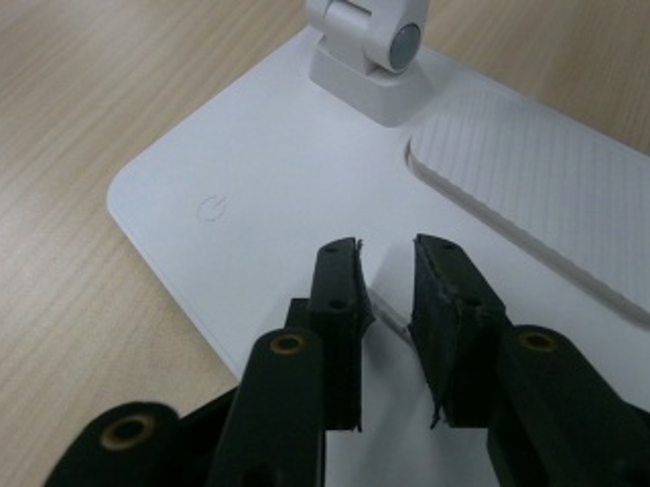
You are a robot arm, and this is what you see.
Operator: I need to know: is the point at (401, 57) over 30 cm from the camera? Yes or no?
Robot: No.
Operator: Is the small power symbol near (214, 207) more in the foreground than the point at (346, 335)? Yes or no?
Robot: No.
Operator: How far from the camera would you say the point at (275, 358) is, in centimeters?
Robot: 6.6 cm from the camera.
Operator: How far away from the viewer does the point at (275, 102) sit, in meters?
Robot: Looks like 0.162 m.
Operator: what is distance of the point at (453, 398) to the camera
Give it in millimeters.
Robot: Around 75 mm.
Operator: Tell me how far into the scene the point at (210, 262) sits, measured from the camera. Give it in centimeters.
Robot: Estimated at 13.3 cm.
